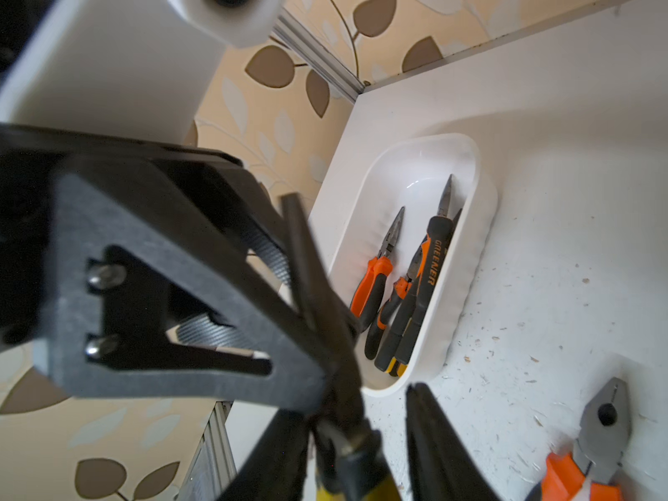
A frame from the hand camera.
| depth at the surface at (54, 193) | 71 mm |
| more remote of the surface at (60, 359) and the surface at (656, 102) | The surface at (656, 102) |
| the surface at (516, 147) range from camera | 266 mm |
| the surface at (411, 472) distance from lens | 84 mm |
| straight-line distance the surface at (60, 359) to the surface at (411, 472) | 104 mm |
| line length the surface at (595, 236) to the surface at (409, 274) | 167 mm |
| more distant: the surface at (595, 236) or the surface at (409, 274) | The surface at (409, 274) |
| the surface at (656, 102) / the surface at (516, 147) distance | 96 mm |
